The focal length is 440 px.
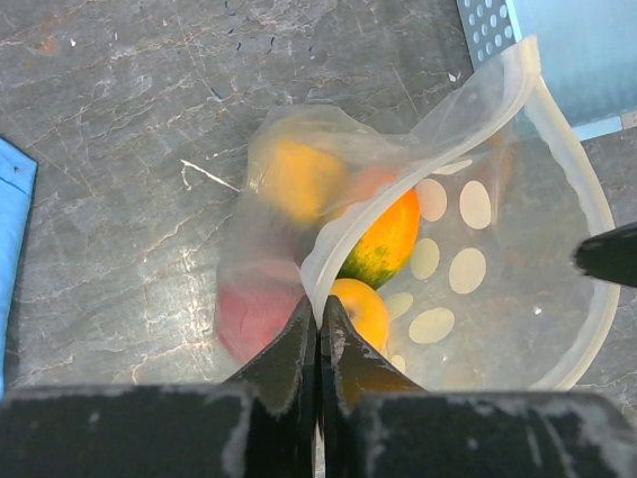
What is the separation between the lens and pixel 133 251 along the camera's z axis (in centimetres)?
35.8

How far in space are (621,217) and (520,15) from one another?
0.209m

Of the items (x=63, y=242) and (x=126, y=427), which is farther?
(x=63, y=242)

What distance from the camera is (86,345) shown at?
0.357 m

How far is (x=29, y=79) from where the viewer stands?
34.5 centimetres

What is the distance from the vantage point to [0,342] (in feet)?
1.092

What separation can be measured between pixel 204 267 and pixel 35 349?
0.491ft

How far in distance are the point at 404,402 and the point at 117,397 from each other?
0.022 metres

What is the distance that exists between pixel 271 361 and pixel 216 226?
28.7 cm

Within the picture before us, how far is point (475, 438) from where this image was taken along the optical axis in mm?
31

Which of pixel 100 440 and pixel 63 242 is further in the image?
pixel 63 242

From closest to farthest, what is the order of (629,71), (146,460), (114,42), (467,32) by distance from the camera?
1. (146,460)
2. (114,42)
3. (467,32)
4. (629,71)

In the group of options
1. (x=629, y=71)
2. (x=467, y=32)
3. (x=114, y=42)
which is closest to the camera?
(x=114, y=42)

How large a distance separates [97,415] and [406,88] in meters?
0.384

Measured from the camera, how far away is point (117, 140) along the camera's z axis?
0.354m

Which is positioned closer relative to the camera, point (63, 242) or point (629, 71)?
point (63, 242)

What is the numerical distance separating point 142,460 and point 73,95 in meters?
0.388

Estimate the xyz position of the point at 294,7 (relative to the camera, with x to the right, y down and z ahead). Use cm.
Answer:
(-2.0, -19.1, 36.4)

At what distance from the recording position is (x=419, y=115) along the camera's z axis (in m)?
0.380

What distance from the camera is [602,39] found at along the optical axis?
39.3 cm

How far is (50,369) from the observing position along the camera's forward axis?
0.355 metres

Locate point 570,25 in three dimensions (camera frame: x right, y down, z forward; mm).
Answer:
(226, -192, 389)

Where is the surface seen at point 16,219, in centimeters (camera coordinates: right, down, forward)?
(-23.1, -1.5, 33.7)
